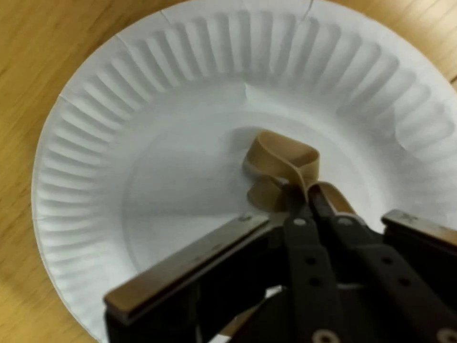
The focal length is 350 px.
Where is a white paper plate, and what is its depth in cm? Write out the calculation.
Location: (226, 68)
Edge pixels: (32, 200), (454, 91)
Size in pixels = √((454 - 32)² + (200 - 91)²) = 436 px
Real size ≈ 20.6 cm
Distance from the camera = focal length × real size / size in pixels = 350 × 20.6 / 436 = 16.5 cm
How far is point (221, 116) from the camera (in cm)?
16.8
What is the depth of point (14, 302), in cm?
22.5
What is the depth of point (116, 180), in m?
0.185
